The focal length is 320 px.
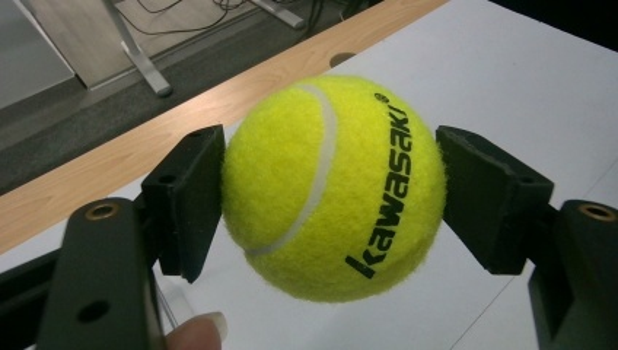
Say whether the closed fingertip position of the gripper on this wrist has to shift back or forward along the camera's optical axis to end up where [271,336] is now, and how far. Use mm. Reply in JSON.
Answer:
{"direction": "forward", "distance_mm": 127}

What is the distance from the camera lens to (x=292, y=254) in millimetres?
87

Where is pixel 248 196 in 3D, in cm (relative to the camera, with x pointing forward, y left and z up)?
(9.2, 1.8, -0.6)

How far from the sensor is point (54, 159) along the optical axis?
1.298m

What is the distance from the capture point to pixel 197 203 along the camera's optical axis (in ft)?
0.281

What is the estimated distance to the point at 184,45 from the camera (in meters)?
1.749

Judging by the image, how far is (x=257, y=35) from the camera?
178.0cm

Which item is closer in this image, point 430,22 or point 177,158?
point 177,158

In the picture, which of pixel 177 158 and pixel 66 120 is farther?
pixel 66 120

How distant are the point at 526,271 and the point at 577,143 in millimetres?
169

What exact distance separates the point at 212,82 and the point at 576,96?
146.2 cm

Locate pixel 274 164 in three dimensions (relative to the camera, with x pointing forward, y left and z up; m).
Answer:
(0.087, 0.009, 0.003)

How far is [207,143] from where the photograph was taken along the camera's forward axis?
0.096 m

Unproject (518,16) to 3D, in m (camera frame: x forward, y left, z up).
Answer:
(0.479, -0.319, 0.242)

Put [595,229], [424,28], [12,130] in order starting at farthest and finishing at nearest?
1. [12,130]
2. [424,28]
3. [595,229]

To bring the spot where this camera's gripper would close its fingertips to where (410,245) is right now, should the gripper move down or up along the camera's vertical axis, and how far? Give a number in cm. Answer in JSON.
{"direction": "down", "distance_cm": 2.4}

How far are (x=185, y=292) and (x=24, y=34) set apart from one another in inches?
69.93

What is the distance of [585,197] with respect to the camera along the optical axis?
0.290m

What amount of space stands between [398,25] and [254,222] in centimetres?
51.8

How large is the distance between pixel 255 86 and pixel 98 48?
72.06 inches

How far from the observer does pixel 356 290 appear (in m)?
0.091

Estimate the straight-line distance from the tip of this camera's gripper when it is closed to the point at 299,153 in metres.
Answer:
0.025

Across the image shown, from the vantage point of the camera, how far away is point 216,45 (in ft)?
5.705

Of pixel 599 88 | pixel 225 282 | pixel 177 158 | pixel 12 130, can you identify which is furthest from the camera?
pixel 12 130

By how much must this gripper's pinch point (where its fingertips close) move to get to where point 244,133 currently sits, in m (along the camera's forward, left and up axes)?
(-0.009, 0.025, 0.008)

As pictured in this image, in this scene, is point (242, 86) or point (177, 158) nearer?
point (177, 158)

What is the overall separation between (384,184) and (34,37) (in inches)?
75.98
